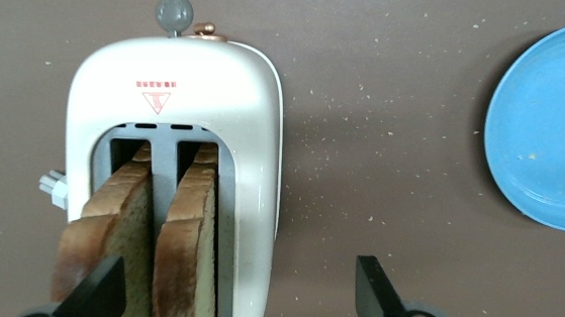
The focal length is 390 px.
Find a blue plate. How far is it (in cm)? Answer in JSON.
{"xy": [536, 126], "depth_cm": 37.2}
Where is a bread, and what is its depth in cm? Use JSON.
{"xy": [113, 225], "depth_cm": 19.2}
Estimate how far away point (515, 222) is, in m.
0.39
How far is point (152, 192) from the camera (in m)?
0.24
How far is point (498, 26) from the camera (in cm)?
36.7
